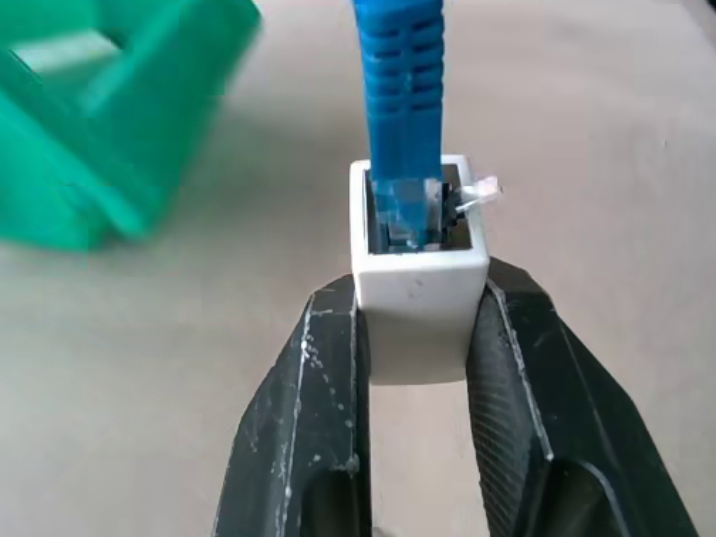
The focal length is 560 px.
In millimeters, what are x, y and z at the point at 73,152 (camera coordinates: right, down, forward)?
(-62, -25, 121)

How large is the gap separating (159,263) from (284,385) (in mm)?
92

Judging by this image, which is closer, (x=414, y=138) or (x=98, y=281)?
(x=414, y=138)

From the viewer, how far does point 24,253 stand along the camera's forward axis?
5.79 inches

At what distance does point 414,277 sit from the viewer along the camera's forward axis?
76mm

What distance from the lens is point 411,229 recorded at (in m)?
0.08

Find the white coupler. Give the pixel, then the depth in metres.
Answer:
(418,289), 0.078 metres

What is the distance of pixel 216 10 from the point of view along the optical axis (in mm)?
186

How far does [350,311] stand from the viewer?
0.08m

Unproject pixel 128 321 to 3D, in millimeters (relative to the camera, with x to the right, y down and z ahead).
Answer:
(-55, 13, 136)

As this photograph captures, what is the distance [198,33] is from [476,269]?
0.14 metres

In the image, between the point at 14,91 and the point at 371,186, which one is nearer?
the point at 371,186

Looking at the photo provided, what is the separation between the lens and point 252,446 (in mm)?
62

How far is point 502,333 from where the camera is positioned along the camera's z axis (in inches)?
2.85

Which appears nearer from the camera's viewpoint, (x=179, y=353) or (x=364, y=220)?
(x=364, y=220)

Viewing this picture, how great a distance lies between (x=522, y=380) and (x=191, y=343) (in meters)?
0.09

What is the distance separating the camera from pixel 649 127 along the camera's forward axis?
221 millimetres

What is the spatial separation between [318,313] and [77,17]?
0.19 m

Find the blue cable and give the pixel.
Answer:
[397, 41]
